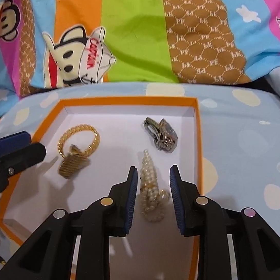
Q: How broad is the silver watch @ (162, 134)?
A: Roughly 0.025 meters
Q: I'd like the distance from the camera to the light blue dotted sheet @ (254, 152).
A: Roughly 0.155 meters
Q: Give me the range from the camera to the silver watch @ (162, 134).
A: Roughly 0.173 meters
